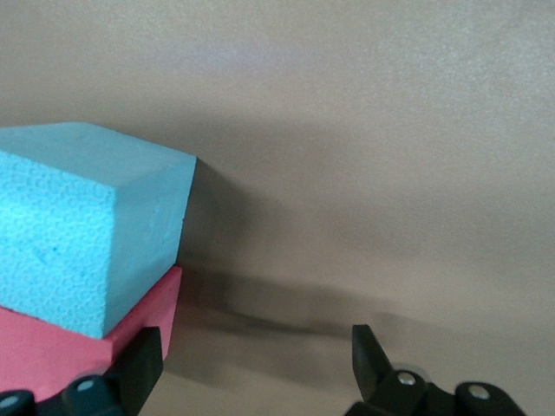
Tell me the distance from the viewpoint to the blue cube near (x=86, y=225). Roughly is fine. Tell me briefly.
About 10 cm from the camera.
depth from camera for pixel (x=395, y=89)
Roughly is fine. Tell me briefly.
Estimated at 13 cm.
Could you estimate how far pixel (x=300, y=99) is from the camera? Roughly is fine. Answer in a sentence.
The depth is 14 cm.
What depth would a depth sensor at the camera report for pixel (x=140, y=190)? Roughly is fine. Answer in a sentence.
It's about 11 cm away.
